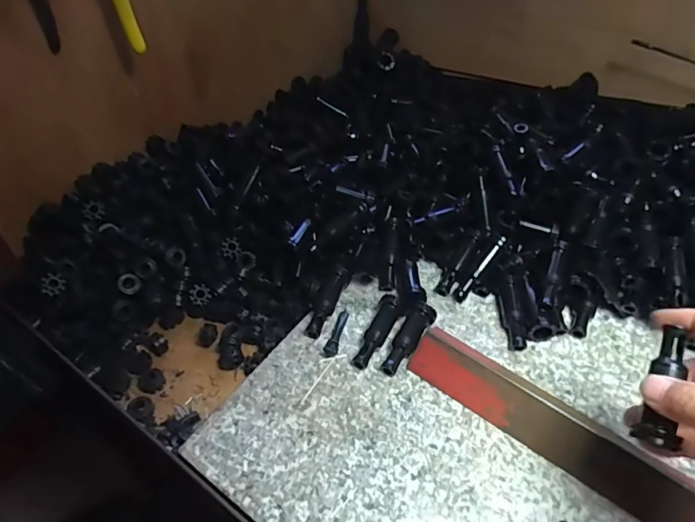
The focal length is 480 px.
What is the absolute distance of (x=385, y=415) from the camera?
1.198 feet

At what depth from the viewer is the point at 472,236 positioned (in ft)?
1.492

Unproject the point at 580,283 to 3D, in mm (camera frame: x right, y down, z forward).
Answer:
(200, 20, 414)

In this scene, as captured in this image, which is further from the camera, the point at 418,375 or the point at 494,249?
the point at 494,249

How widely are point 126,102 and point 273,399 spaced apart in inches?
12.68

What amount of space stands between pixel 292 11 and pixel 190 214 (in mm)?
345

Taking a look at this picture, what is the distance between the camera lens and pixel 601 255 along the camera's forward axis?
0.417 meters

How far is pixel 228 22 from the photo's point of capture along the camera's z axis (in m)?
0.548

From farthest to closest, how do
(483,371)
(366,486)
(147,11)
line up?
(147,11) → (483,371) → (366,486)

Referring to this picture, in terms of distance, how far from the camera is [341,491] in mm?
328

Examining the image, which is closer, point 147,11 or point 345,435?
point 345,435

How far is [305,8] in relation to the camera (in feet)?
2.150

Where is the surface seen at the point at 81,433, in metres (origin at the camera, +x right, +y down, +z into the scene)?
(-0.642, 0.415, 1.162)

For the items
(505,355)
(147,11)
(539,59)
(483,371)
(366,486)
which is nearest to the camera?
(366,486)

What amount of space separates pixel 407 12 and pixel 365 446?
0.612 meters

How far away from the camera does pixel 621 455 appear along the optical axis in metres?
0.335

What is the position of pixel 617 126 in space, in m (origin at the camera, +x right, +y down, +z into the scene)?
(0.295, -0.148, 0.528)

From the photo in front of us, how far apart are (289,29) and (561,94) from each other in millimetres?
360

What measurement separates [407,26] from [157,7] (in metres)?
0.381

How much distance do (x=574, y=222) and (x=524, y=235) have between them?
46 millimetres

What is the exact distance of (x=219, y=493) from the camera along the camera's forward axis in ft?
1.069

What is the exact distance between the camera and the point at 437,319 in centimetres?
42.4

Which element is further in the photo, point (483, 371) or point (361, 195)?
point (361, 195)
